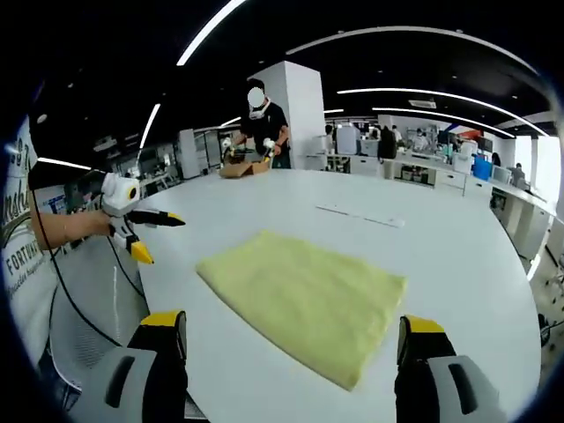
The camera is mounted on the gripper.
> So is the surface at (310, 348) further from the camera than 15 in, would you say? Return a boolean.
False
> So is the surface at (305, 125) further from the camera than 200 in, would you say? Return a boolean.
False
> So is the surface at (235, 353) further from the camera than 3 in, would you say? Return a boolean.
True
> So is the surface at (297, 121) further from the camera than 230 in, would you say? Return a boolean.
False
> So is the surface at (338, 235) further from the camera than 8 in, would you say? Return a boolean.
True
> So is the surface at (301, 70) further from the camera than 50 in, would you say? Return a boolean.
True
